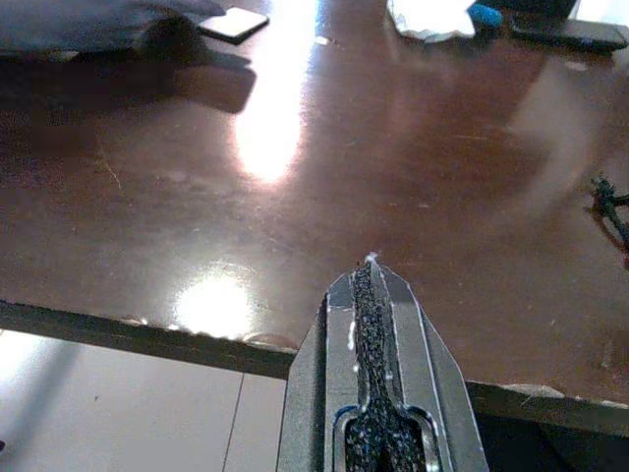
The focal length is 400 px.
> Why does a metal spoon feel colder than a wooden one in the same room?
Metal conducts heat away from your hand faster than wood does.
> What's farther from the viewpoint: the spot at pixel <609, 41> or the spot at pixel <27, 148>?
spot at pixel <609, 41>
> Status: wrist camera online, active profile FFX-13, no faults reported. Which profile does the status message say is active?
FFX-13
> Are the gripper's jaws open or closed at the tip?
The gripper's jaws look closed at the tip.
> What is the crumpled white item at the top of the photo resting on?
The brown table
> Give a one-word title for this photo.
Workspace
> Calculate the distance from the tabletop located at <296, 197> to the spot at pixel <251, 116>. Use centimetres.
11.0
